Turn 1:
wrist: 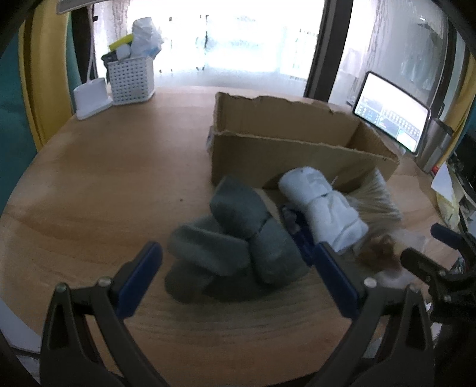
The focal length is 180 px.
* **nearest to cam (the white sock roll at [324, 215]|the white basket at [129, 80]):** white sock roll
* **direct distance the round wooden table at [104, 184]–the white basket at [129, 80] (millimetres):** 273
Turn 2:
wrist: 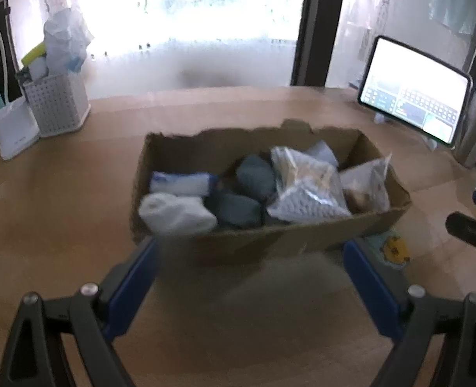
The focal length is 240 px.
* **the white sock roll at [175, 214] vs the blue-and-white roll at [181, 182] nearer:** white sock roll
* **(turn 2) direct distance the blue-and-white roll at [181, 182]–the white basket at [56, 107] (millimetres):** 317
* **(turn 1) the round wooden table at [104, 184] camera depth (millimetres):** 185
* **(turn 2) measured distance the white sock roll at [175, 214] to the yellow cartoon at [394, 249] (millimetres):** 213
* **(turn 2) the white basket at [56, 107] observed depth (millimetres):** 302
